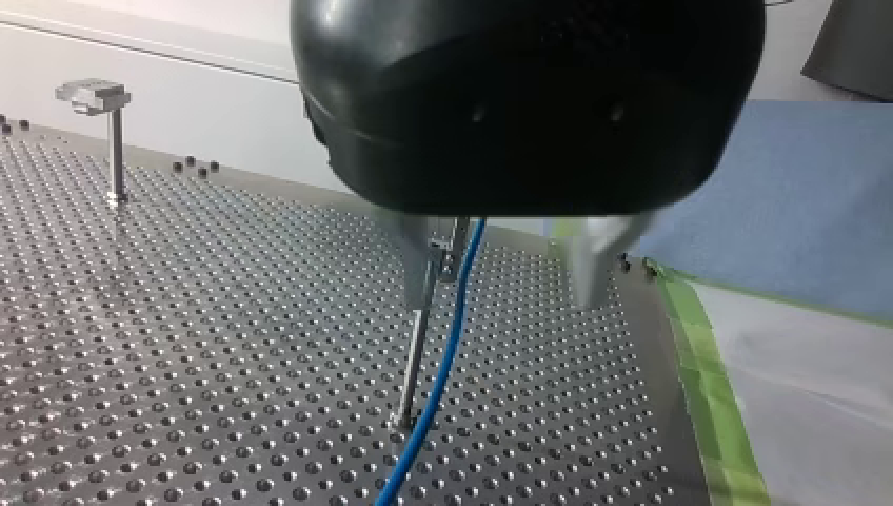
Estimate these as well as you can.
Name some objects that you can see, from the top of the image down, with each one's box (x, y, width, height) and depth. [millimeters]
- metal clamp: [55, 78, 76, 129]; 558 mm
- metal post: [107, 110, 19, 95]; 638 mm
- metal post: [394, 245, 50, 183]; 406 mm
- green tape: [651, 264, 120, 242]; 424 mm

